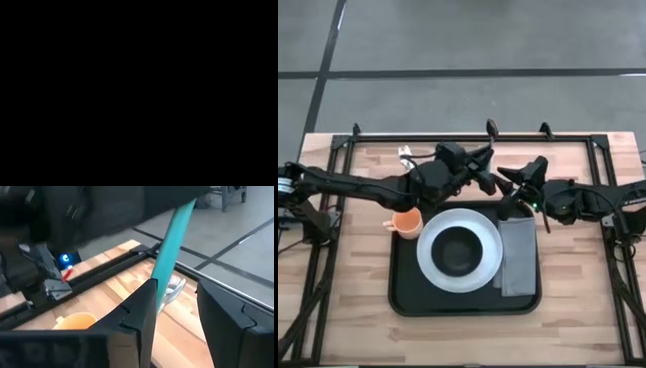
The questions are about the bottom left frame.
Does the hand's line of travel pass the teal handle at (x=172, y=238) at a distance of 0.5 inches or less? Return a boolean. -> False
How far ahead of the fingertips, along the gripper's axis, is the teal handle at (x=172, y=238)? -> Close to 0.4 inches.
